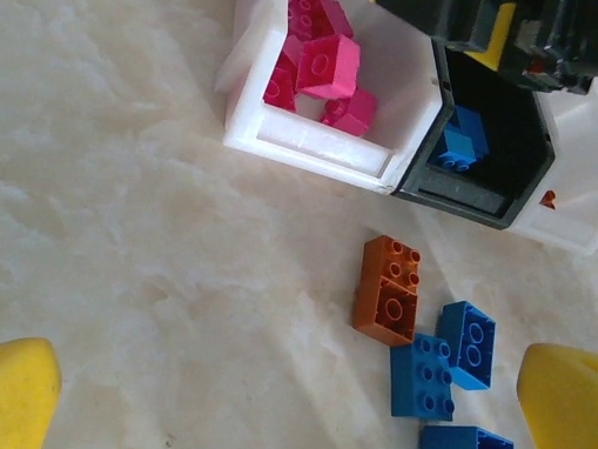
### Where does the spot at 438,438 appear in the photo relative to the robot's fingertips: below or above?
Below

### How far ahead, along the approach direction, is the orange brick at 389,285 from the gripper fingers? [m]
~0.161 m

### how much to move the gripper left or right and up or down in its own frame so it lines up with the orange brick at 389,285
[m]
Right 0.062 m and down 0.100 m

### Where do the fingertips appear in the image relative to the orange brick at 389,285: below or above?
Below

